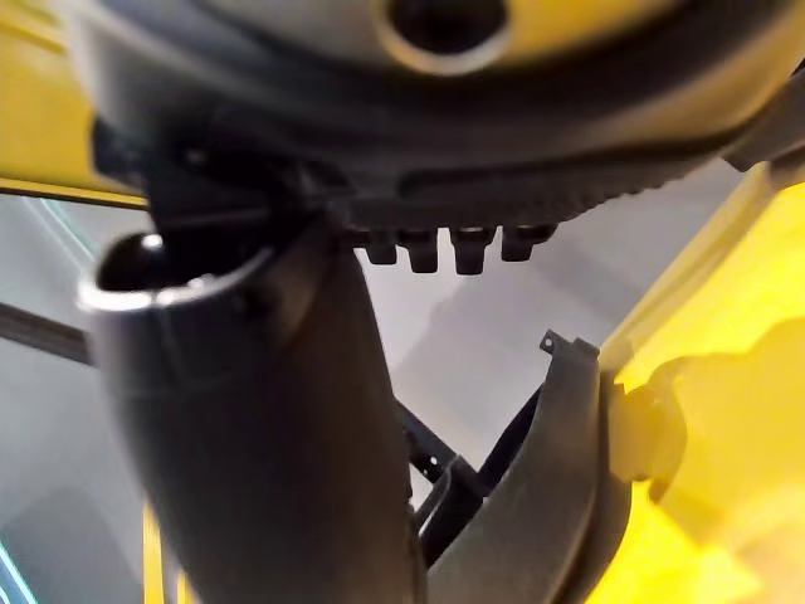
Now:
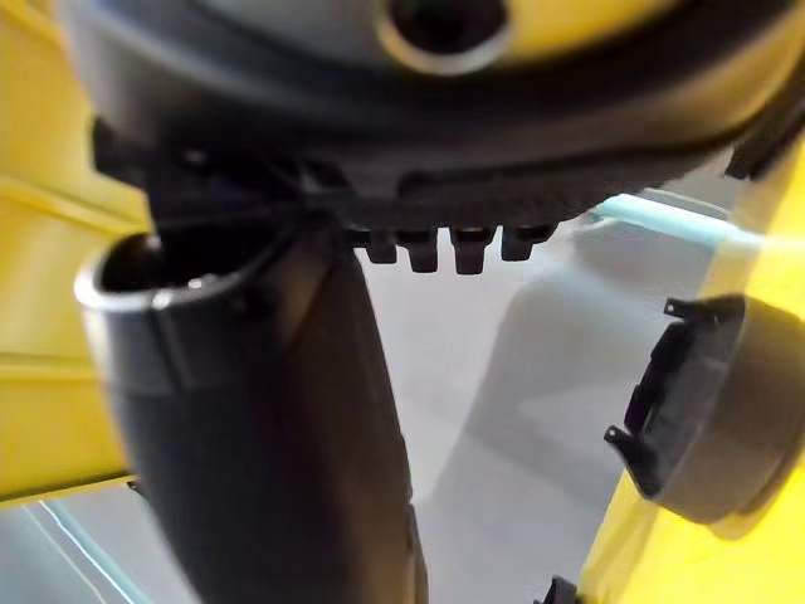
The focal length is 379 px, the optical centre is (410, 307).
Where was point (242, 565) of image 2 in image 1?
on the gripper
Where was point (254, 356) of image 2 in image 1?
on the gripper
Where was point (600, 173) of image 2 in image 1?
on the gripper
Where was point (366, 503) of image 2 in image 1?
on the gripper
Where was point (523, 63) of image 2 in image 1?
on the gripper
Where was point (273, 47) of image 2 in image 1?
on the gripper
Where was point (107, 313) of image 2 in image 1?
on the gripper
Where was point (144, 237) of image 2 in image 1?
on the gripper
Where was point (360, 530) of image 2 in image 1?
on the gripper
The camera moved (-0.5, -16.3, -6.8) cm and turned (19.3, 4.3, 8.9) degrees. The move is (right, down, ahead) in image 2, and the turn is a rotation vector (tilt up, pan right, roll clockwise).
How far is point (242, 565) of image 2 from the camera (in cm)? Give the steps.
Match in image 1: it moves with the camera, so can't triangulate
Estimated depth ~ 5.9 cm
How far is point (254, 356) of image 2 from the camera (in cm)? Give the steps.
Match in image 1: it moves with the camera, so can't triangulate
Estimated depth ~ 4.4 cm
